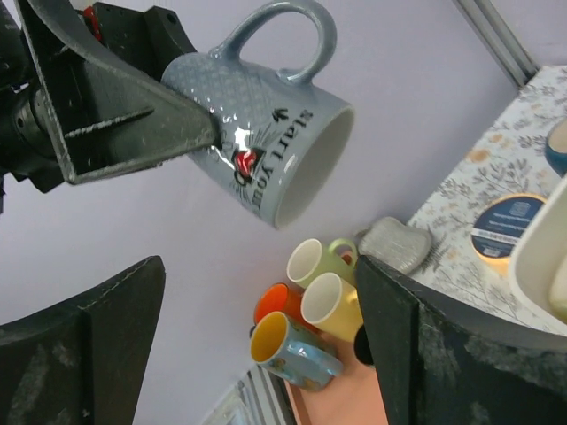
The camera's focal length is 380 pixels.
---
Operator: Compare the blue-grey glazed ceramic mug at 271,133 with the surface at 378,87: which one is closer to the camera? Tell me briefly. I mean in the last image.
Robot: The blue-grey glazed ceramic mug at 271,133 is nearer.
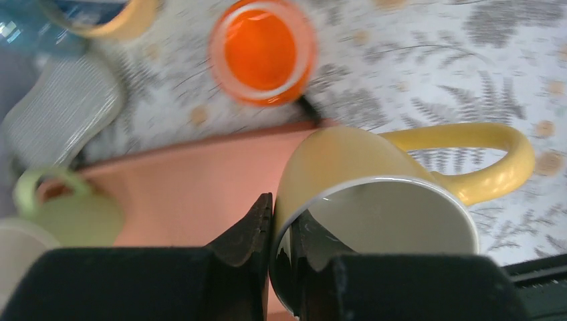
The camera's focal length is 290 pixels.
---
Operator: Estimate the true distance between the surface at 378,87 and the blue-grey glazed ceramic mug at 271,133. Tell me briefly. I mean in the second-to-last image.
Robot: My estimate is 55.4 cm.
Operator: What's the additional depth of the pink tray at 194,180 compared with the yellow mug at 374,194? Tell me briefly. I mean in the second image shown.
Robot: 14.5 cm more distance.
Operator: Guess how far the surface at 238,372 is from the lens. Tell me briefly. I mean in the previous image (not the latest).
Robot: Maybe 78.1 cm.
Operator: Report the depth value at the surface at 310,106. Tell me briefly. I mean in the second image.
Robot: It's roughly 30.8 cm from the lens.
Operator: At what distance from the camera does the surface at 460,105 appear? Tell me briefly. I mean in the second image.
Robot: The depth is 30.3 cm.
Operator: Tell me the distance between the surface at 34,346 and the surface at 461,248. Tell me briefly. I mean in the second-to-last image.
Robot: Roughly 60.0 cm in a straight line.
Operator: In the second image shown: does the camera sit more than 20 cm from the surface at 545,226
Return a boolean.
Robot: true
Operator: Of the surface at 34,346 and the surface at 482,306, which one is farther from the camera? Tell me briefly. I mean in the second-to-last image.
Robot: The surface at 482,306 is farther.
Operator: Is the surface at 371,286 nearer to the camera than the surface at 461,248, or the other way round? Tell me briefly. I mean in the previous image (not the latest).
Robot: The surface at 371,286 sits closer.
